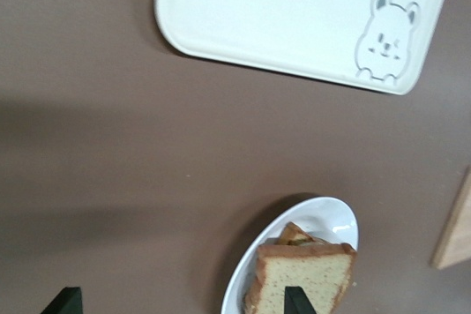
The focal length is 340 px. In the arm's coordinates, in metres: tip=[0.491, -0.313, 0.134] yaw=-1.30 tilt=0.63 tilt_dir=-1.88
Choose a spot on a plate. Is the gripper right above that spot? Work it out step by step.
Plate: pixel (327, 218)
Going straight down, the gripper lands at: (101, 184)
Error right in the picture ≈ 0.262 m
Error up in the picture ≈ -0.113 m
Picture right, in the arm's axes = (cos(yaw), sin(yaw)) = (cos(-1.30), sin(-1.30)) = (0.267, -0.964)
Picture up, in the arm's axes = (-sin(yaw), cos(yaw)) = (0.964, 0.267)
Move = error right * picture right + error up * picture up = 0.262 * (0.267, -0.964) + (-0.113) * (0.964, 0.267) = (-0.039, -0.283) m
New position = tip + move = (0.491, -0.313) + (-0.039, -0.283) = (0.452, -0.596) m
Length of the move = sqrt((-0.039)^2 + (-0.283)^2) = 0.286 m
Lined up (within 0.02 m)? 0.286 >= 0.02, so no
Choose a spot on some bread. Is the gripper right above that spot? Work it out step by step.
Bread: pixel (319, 268)
Going straight down, the gripper lands at: (101, 184)
Error right in the picture ≈ 0.203 m
Error up in the picture ≈ -0.134 m
Picture right, in the arm's axes = (cos(yaw), sin(yaw)) = (cos(-1.30), sin(-1.30)) = (0.267, -0.964)
Picture up, in the arm's axes = (-sin(yaw), cos(yaw)) = (0.964, 0.267)
Move = error right * picture right + error up * picture up = 0.203 * (0.267, -0.964) + (-0.134) * (0.964, 0.267) = (-0.075, -0.231) m
New position = tip + move = (0.491, -0.313) + (-0.075, -0.231) = (0.416, -0.544) m
Length of the move = sqrt((-0.075)^2 + (-0.231)^2) = 0.243 m
Lined up (within 0.02 m)? 0.243 >= 0.02, so no
